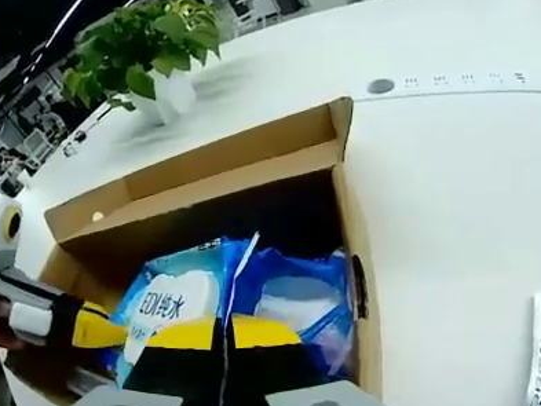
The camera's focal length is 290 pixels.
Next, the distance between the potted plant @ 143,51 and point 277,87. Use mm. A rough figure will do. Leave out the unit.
264

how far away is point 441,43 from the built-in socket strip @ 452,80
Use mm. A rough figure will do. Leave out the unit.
134

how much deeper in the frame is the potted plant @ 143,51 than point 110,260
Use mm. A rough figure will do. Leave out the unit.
201

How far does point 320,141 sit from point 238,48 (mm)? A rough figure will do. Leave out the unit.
684

